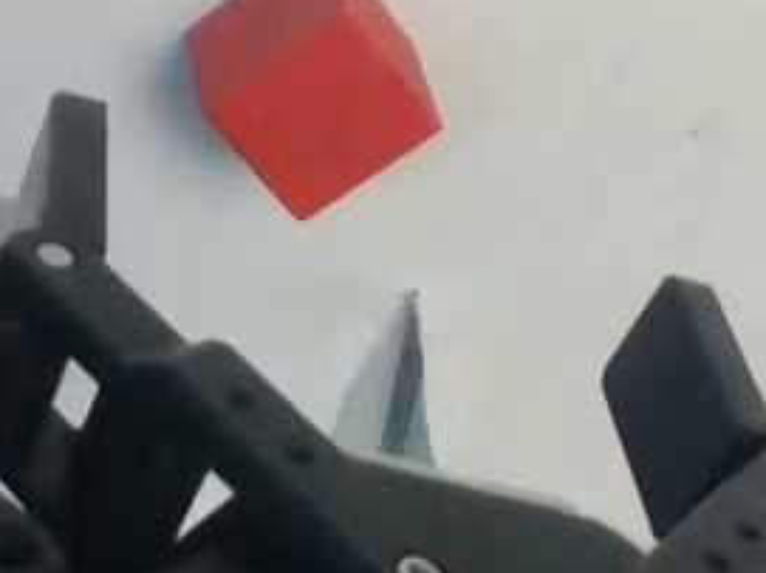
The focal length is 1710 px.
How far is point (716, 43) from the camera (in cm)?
52.4
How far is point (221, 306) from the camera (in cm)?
57.6
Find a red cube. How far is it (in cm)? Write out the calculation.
Location: (309, 77)
Endpoints: (229, 142), (392, 20)
Apparent size = sqrt((392 - 229)^2 + (142 - 20)^2) = 204 px
True size ≈ 5.7 cm
Depth = focal length * true size / apparent size = 1710 * 5.7 / 204 = 47.8 cm
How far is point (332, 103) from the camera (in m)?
0.471
